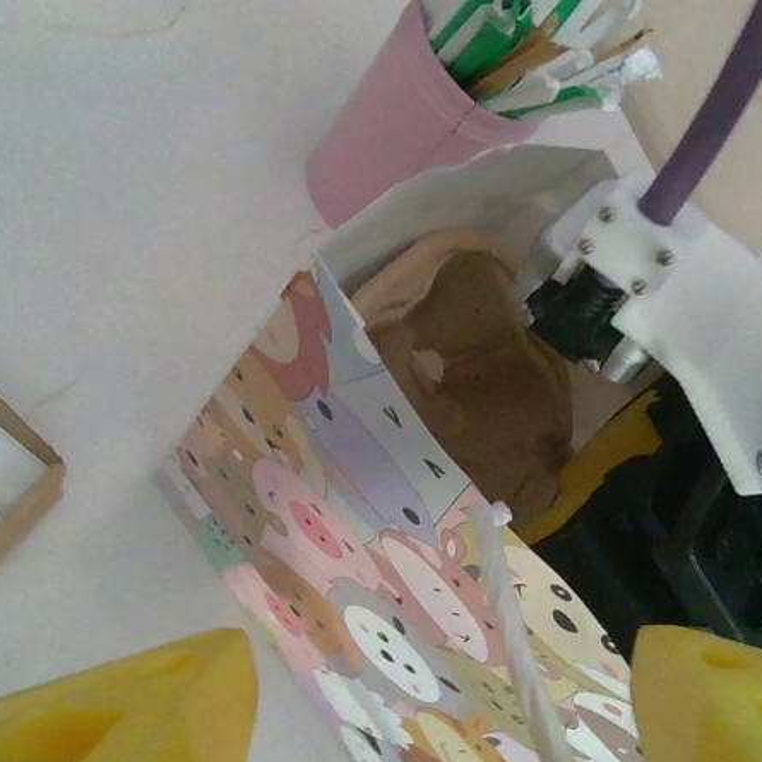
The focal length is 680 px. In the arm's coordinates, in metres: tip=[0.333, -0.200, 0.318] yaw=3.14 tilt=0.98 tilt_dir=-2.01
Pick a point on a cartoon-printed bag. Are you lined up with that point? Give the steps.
Cartoon-printed bag: pixel (363, 565)
Where the gripper would land if it went straight down: (118, 686)
Error right in the image ≈ 0.046 m
Error up in the image ≈ 0.035 m
Image right, in the arm's axes = (cos(yaw), sin(yaw)) = (cos(3.14), sin(3.14)) = (-1.000, 0.002)
Image up, in the arm's axes = (-sin(yaw), cos(yaw)) = (-0.002, -1.000)
Move = error right × image right + error up × image up = 0.046 × (-1.000, 0.002) + 0.035 × (-0.002, -1.000) = (-0.046, -0.035) m
Goal = tip + move = (0.333, -0.200) + (-0.046, -0.035) = (0.287, -0.235) m
Length of the move = √((-0.046)² + (-0.035)²) = 0.058 m
Lined up (within 0.02 m)? 0.058 ≥ 0.02, so no
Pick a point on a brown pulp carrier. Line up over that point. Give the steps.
Brown pulp carrier: pixel (475, 369)
Where the gripper would land if it went straight down: (118, 686)
Error right in the image ≈ 0.086 m
Error up in the image ≈ 0.113 m
Image right, in the arm's axes = (cos(yaw), sin(yaw)) = (cos(3.14), sin(3.14)) = (-1.000, 0.002)
Image up, in the arm's axes = (-sin(yaw), cos(yaw)) = (-0.002, -1.000)
Move = error right × image right + error up × image up = 0.086 × (-1.000, 0.002) + 0.113 × (-0.002, -1.000) = (-0.086, -0.113) m
Goal = tip + move = (0.333, -0.200) + (-0.086, -0.113) = (0.247, -0.313) m
Length of the move = √((-0.086)² + (-0.113)²) = 0.142 m
Lined up to begin with (within 0.02 m)? 0.142 ≥ 0.02, so no
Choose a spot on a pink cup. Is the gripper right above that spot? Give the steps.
Pink cup: pixel (389, 139)
Where the gripper would land if it went straight down: (118, 686)
Error right in the image ≈ 0.088 m
Error up in the image ≈ 0.304 m
Image right, in the arm's axes = (cos(yaw), sin(yaw)) = (cos(3.14), sin(3.14)) = (-1.000, 0.002)
Image up, in the arm's axes = (-sin(yaw), cos(yaw)) = (-0.002, -1.000)
Move = error right × image right + error up × image up = 0.088 × (-1.000, 0.002) + 0.304 × (-0.002, -1.000) = (-0.089, -0.304) m
Goal = tip + move = (0.333, -0.200) + (-0.089, -0.304) = (0.244, -0.504) m
Length of the move = √((-0.089)² + (-0.304)²) = 0.317 m
Lined up (within 0.02 m)? 0.317 ≥ 0.02, so no
